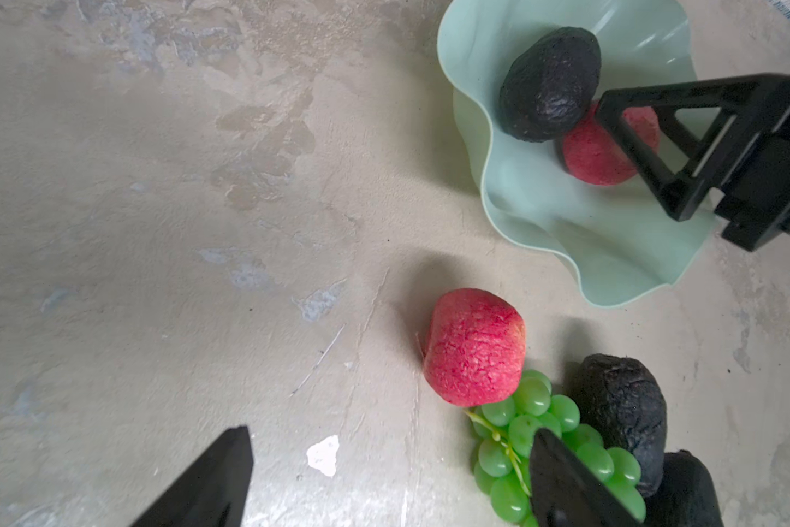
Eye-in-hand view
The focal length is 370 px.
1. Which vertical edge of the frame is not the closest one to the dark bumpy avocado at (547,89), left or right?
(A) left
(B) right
A
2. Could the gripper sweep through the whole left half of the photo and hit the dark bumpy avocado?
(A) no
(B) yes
A
